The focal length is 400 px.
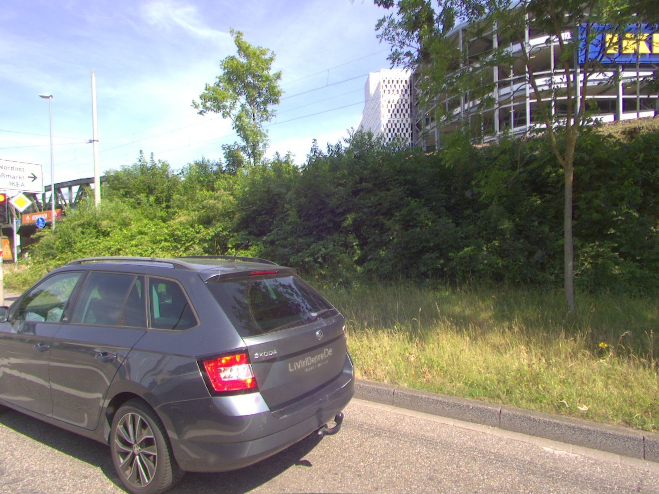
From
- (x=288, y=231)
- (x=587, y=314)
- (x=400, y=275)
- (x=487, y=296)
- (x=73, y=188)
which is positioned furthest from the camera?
(x=73, y=188)

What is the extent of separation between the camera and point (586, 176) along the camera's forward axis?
11038 mm

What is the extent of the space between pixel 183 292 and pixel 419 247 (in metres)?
8.68

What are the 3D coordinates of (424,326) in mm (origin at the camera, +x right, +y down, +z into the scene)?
(1542, 1237, 6594)

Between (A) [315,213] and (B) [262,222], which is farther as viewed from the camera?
(B) [262,222]

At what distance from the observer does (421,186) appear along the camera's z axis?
12869 millimetres

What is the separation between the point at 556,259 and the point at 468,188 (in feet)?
13.3

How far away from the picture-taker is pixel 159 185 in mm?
22617

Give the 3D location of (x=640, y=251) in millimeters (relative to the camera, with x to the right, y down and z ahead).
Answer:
(7610, 102, 10151)

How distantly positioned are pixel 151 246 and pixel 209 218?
2.34 m

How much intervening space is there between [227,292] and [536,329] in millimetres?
5804

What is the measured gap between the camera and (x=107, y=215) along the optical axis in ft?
56.2

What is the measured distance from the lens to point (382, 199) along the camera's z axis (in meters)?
12.3

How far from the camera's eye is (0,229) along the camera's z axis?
4923 centimetres

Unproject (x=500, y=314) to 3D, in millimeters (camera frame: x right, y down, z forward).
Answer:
(3190, 1214, 7666)

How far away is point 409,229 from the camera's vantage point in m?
11.5

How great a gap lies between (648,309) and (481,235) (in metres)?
4.21

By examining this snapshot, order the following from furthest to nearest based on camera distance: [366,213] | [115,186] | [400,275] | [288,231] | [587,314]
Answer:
[115,186], [366,213], [288,231], [400,275], [587,314]

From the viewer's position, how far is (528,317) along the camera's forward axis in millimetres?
7420

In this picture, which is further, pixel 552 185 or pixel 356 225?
pixel 552 185

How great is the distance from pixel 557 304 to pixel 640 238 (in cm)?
345

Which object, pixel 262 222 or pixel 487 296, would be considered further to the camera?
pixel 262 222

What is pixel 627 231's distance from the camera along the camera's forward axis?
10029 millimetres
